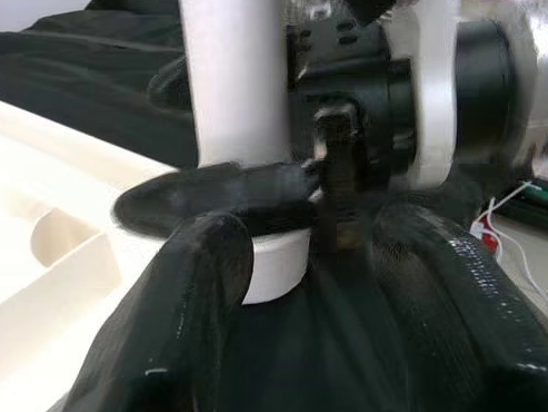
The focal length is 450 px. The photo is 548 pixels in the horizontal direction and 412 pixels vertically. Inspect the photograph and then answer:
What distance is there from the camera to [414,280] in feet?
0.254

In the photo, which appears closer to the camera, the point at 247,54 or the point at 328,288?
the point at 247,54

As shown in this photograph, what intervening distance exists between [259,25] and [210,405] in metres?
0.123

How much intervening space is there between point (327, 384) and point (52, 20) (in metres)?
0.655

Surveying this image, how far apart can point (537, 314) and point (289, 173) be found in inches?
3.49

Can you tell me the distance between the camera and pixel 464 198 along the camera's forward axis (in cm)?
26.9

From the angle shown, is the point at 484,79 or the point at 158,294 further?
the point at 484,79

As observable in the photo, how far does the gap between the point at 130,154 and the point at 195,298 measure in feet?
0.632

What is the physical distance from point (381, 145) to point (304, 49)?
49mm

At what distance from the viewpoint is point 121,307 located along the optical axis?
67 mm

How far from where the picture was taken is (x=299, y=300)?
20.9cm

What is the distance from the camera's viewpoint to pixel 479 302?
6.2 centimetres

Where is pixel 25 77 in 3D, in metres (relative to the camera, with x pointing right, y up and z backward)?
(-0.247, 0.128, -0.441)

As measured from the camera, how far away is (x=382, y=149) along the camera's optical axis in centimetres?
14.4

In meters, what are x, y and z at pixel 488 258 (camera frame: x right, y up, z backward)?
(0.033, -0.008, -0.070)

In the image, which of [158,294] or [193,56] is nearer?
[158,294]

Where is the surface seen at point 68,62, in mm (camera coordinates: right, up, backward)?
(-221, 154, -477)

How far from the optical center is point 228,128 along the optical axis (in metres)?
0.167

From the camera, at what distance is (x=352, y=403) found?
0.170 m

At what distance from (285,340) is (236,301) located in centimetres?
10.2

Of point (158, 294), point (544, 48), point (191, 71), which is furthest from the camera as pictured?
point (191, 71)

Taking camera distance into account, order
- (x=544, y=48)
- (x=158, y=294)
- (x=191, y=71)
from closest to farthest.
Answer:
1. (x=158, y=294)
2. (x=544, y=48)
3. (x=191, y=71)

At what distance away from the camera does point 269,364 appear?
18.2 centimetres
